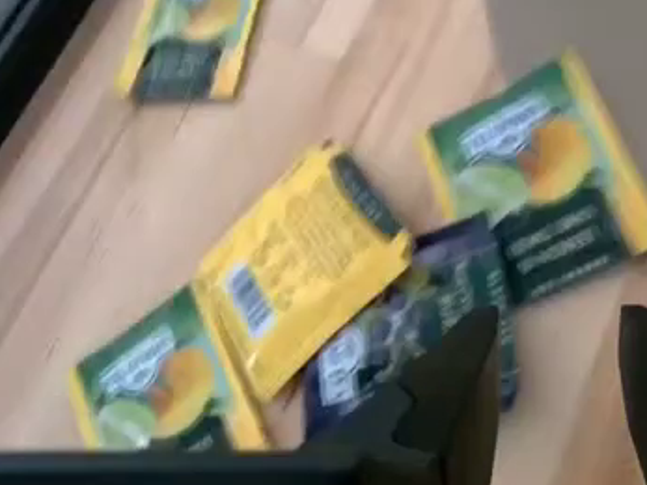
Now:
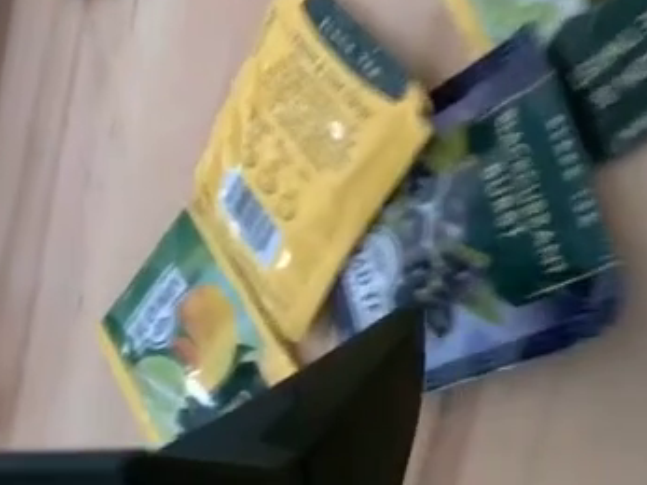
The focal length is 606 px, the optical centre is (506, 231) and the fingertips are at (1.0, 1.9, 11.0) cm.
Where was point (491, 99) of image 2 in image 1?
[452, 252]
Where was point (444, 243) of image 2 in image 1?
[403, 343]
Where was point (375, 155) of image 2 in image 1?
[364, 273]
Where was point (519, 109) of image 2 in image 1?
[470, 262]
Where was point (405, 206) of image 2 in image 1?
[377, 313]
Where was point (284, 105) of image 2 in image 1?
[299, 225]
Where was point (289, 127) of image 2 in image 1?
[300, 242]
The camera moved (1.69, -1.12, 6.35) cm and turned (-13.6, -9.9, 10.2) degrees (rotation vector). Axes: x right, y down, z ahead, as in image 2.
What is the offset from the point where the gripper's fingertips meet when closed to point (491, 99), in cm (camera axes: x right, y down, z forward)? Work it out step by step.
Match in image 1: (452, 252)
Lens distortion: small
Without the rotation = (452, 252) rotated by (13.6, 9.9, -10.2) degrees = (548, 107)
Parallax in x = 548 - 491 = 57 px
Pixels from centre = 548 - 506 = 42 px
Depth = (focal length * move right - pixels from centre * move ahead) / parallax = (606 * 1.69 - 42 * 6.35) / 57 = (1024.14 - 266.7) / 57 = 757.44 / 57 = 13.3 cm
Right of the camera = (x - centre x) * depth / focal length = (491 - 506) * 13.3 / 606 = -0.3 cm
Down from the camera = (y - centre y) * depth / focal length = (99 - 231) * 13.3 / 606 = -2.9 cm
Offset = (right, down, depth) - fingertips = (-0.3, -2.9, 13.3) - (1.0, 1.9, 11.0) = (-1.3, -4.8, 2.3) cm
Between the fingers? no
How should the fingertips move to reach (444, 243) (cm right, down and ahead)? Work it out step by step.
Match in image 1: (403, 343)
Lens distortion: small
Without the rotation = (403, 343) rotated by (13.6, 9.9, -10.2) degrees = (518, 205)
Parallax in x = 518 - 444 = 74 px
Pixels from centre = 518 - 506 = 12 px
Depth = (focal length * move right - pixels from centre * move ahead) / parallax = (606 * 1.69 - 12 * 6.35) / 74 = (1024.14 - 76.2) / 74 = 947.94 / 74 = 12.8 cm
Right of the camera = (x - centre x) * depth / focal length = (444 - 506) * 12.8 / 606 = -1.3 cm
Down from the camera = (y - centre y) * depth / focal length = (243 - 231) * 12.8 / 606 = 0.3 cm
Offset = (right, down, depth) - fingertips = (-1.3, 0.3, 12.8) - (1.0, 1.9, 11.0) = (-2.3, -1.6, 1.8) cm
Between the fingers? no
